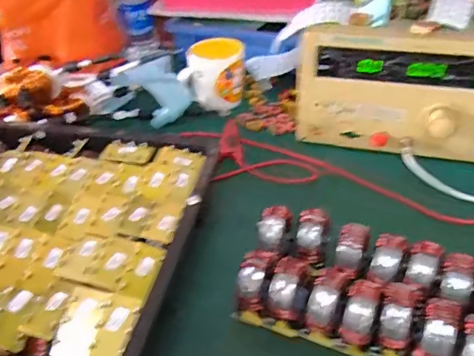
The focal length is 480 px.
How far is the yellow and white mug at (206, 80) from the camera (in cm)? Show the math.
Edge pixels: (221, 37), (221, 115)
True size ≈ 12.4 cm
Size in the image = 115 - 37 = 78 px
Distance = focal length * true size / size in the image = 480 * 12.4 / 78 = 76.3 cm
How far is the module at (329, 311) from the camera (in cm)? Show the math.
Edge pixels: (338, 266), (314, 342)
True size ≈ 7.1 cm
Size in the image = sqrt((338 - 314)^2 + (342 - 266)^2) = 80 px
Distance = focal length * true size / size in the image = 480 * 7.1 / 80 = 42.6 cm
